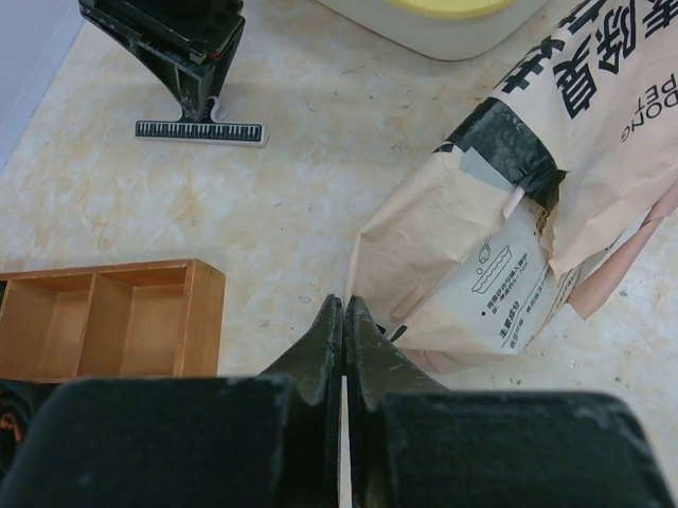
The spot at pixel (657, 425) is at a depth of 10.1 inches.
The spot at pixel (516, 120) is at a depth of 5.3 inches.
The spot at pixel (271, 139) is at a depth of 15.4 inches.
